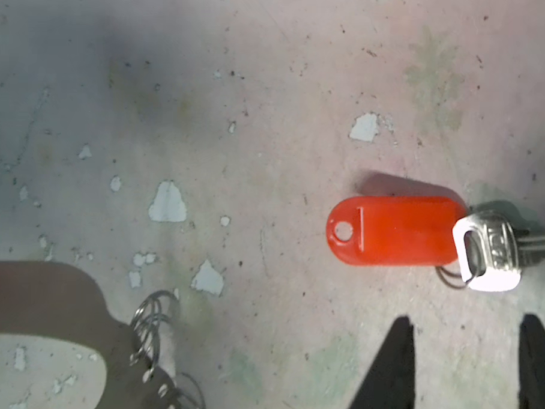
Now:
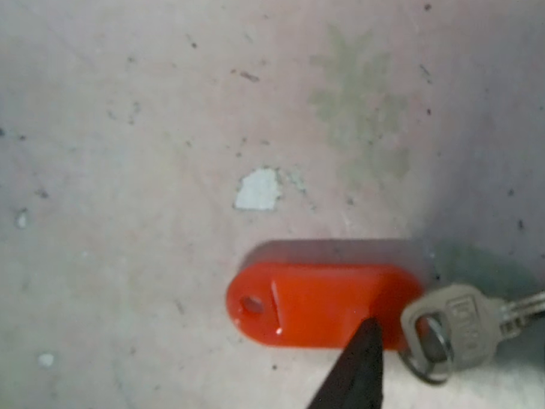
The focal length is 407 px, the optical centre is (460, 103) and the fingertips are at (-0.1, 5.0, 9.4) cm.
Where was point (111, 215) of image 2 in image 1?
[279, 132]
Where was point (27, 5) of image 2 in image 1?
[261, 1]
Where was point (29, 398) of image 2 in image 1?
[210, 245]
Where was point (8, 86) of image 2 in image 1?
[242, 47]
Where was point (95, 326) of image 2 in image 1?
[256, 203]
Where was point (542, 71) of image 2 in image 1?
out of view
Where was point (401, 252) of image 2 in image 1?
[449, 184]
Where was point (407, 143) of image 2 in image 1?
[462, 107]
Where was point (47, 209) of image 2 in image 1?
[245, 123]
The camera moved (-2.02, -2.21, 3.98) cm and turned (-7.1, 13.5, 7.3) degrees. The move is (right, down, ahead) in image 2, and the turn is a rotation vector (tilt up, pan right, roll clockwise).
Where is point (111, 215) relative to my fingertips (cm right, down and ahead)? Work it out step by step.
In image 1: (279, 132)
Lens distortion: small
Corrected for the turn = (279, 132) rotated by (7.1, -13.5, -7.3) degrees = (152, 115)
Parallax in y = 115 - 215 = -100 px
Pixels from centre = 115 - 103 = 12 px
Depth = (focal length * move down - pixels from centre * move ahead) / parallax = (407 * (-2.21) - 12 * 3.98) / (-100) = (-899.47 - 47.76) / (-100) = -947.23 / (-100) = 9.5 cm
Right of the camera ≈ -8.2 cm
Down from the camera ≈ 2.4 cm
Offset = (right, down, depth) - fingertips = (-8.2, 2.4, 9.5) - (-0.1, 5.0, 9.4) = (-8.1, -2.6, 0.1) cm
If I closed now, would that point be between the fingertips? no
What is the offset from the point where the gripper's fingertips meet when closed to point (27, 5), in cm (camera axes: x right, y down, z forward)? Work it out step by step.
In image 1: (261, 1)
Lens distortion: small
Corrected for the turn = (261, 1) rotated by (7.1, -13.5, -7.3) degrees = (93, -39)
Parallax in x = 93 - 27 = 66 px
Pixels from centre = 93 - 460 = -367 px
Depth = (focal length * move right - pixels from centre * move ahead) / parallax = (407 * (-2.02) - (-367) * 3.98) / 66 = (-822.14 - (-1460.66)) / 66 = 638.52 / 66 = 9.7 cm
Right of the camera = (x - centre x) * depth / focal length = (27 - 460) * 9.7 / 407 = -10.3 cm
Down from the camera = (y - centre y) * depth / focal length = (5 - 103) * 9.7 / 407 = -2.3 cm
Offset = (right, down, depth) - fingertips = (-10.3, -2.3, 9.7) - (-0.1, 5.0, 9.4) = (-10.2, -7.3, 0.3) cm
If I closed now, would that point be between the fingertips? no
